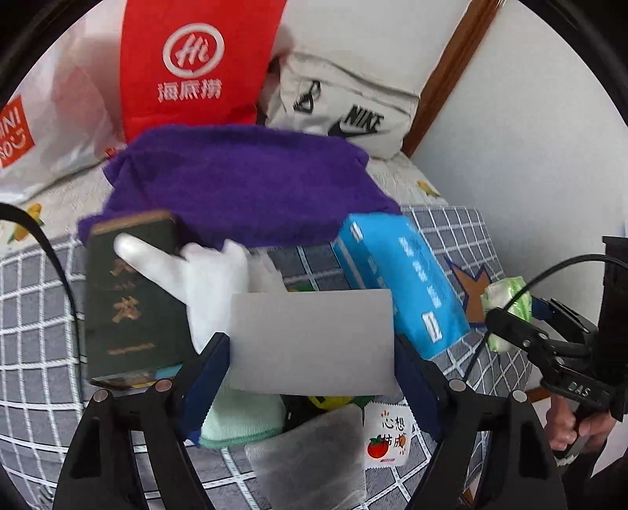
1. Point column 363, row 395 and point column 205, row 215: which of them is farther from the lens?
point column 205, row 215
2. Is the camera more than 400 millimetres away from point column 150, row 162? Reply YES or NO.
NO
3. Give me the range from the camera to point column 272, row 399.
approximately 139 millimetres
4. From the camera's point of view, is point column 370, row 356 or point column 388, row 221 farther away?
point column 388, row 221
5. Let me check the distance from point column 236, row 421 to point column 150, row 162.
approximately 299 millimetres
